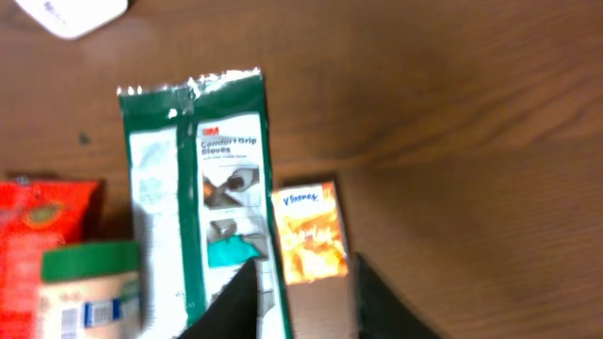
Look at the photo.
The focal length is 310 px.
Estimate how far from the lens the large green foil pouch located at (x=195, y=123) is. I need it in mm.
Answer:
Roughly 290 mm from the viewpoint.
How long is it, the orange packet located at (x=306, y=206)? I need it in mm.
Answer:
It measures roughly 73 mm.
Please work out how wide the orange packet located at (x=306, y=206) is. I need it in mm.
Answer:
Best guess: 51 mm.
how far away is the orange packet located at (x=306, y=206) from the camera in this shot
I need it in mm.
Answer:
It's 244 mm away.
